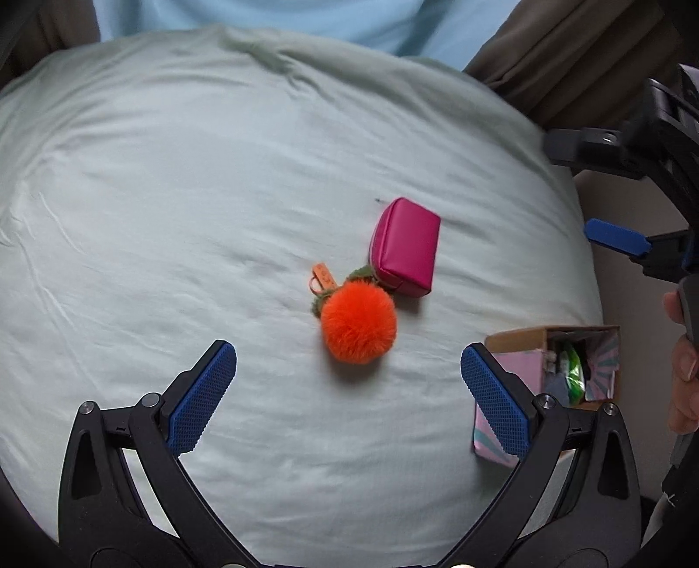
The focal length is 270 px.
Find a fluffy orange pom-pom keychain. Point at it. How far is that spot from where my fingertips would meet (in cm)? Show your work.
Where the fingertips would meet: pixel (349, 338), depth ≈ 13.1 cm
Fluffy orange pom-pom keychain: pixel (355, 312), depth ≈ 21.8 cm
Ahead = object depth − fingertip depth = 21.8 − 13.1 = 8.7 cm
Right of the fingertips ≈ 0.4 cm
Down from the fingertips ≈ 0.1 cm
Distance = √(ahead² + right² + down²) = √(8.7² + 0.4² + 0.1²) = 8.7 cm
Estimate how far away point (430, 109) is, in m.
0.401
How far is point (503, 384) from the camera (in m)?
0.077
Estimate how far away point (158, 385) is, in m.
0.192
